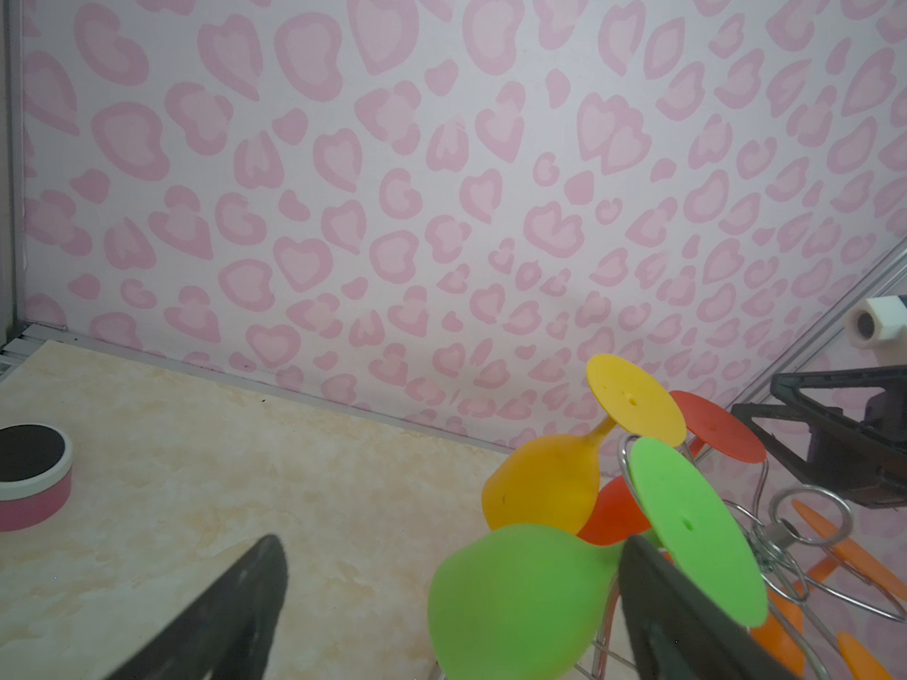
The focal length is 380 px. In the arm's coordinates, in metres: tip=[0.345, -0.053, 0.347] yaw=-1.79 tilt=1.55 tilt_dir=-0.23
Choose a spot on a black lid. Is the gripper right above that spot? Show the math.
Black lid: at (17, 471)
Going straight down, the gripper lands: below the picture
Offset right in the picture: about -0.233 m
Offset up in the picture: about 0.163 m
Picture right, in the arm's axes = (cos(yaw), sin(yaw)) = (cos(-1.79), sin(-1.79)) = (-0.217, -0.976)
Picture up, in the arm's axes = (-sin(yaw), cos(yaw)) = (0.976, -0.217)
Move = offset right * picture right + offset up * picture up = -0.233 * (-0.217, -0.976) + 0.163 * (0.976, -0.217) = (0.210, 0.192) m
Goal = tip + move = (0.345, -0.053) + (0.210, 0.192) = (0.555, 0.139) m
Length of the move = sqrt(0.210^2 + 0.192^2) = 0.285 m
Lined up (within 0.02 m)? 0.285 >= 0.02, so no
